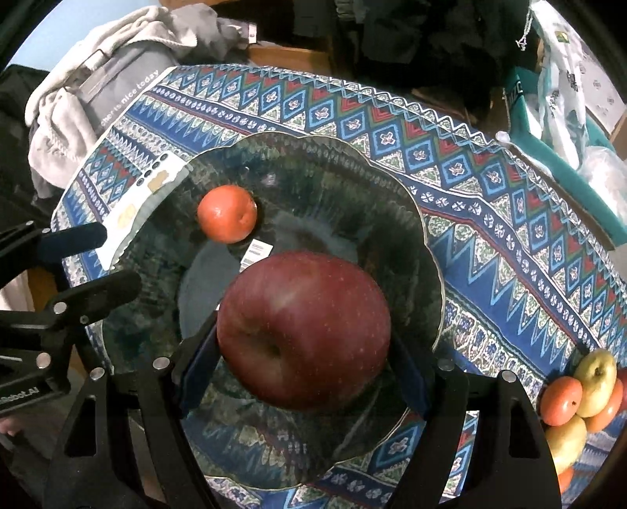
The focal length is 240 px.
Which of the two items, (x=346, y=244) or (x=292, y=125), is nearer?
(x=346, y=244)

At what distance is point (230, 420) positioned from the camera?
14.5 cm

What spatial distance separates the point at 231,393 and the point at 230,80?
363mm

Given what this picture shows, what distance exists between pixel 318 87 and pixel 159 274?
258 millimetres

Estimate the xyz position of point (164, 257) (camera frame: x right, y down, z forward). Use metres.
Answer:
(-0.135, 0.004, 0.209)

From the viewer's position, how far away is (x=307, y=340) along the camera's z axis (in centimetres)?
6.8

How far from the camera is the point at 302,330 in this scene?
69 millimetres

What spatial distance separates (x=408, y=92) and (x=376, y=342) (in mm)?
727

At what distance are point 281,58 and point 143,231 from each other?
0.70 metres

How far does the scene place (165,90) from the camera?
0.936 feet

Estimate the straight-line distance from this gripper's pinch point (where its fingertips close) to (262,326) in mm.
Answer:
56

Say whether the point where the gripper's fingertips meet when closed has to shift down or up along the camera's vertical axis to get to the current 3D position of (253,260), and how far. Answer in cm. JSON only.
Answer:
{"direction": "up", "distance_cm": 3.1}

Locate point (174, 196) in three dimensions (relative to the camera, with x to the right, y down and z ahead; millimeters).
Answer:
(-138, -62, 230)

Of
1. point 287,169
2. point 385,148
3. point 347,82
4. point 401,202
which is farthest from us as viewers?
point 347,82

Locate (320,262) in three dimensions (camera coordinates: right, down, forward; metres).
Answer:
(0.006, 0.003, 0.083)

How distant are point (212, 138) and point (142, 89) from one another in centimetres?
30.2

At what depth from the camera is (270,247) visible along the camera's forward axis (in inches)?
7.50

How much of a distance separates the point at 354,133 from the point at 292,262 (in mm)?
177

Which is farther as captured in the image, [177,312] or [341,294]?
[177,312]

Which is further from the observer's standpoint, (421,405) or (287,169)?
(287,169)

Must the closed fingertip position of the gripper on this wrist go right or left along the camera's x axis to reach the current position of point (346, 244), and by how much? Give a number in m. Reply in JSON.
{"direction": "right", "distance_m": 0.028}

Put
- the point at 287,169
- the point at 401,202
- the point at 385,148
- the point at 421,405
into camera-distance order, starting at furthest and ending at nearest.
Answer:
the point at 385,148, the point at 287,169, the point at 401,202, the point at 421,405

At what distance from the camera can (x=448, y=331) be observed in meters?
0.12

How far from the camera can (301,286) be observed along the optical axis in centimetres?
7.5

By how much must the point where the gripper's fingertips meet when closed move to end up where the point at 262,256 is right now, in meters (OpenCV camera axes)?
(-0.033, -0.034, 0.059)

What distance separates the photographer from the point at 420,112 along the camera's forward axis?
0.19 m

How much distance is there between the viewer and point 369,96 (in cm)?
20.6
